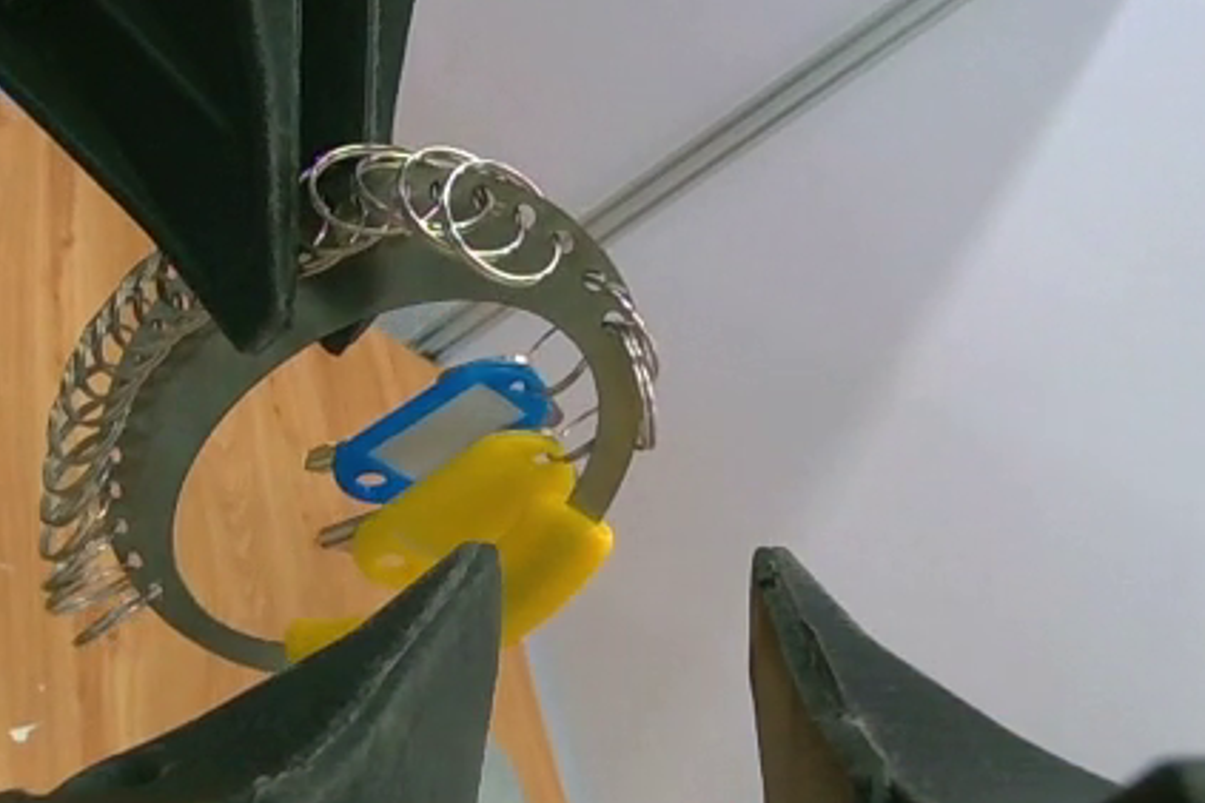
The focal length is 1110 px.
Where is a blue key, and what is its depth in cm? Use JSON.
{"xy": [440, 431], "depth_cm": 19.6}
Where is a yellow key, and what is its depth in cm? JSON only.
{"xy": [548, 548], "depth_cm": 19.1}
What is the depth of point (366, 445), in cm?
19.8
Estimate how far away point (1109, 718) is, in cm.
75.6
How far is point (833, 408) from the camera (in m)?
0.949
